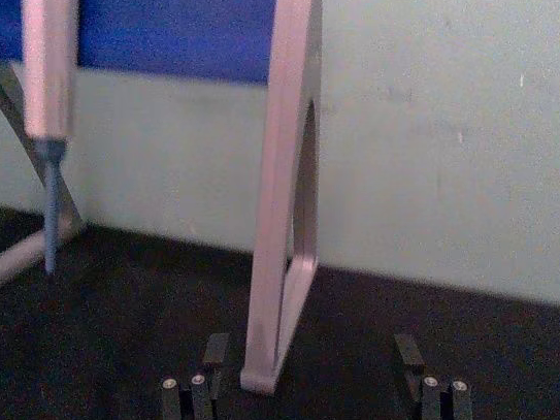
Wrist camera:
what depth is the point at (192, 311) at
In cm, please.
36.5 centimeters
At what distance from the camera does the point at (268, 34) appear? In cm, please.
24.1 centimeters
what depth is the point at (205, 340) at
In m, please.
0.334 meters
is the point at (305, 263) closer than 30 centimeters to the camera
no
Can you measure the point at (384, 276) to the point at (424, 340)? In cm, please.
9.0 centimeters
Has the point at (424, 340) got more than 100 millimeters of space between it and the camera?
yes
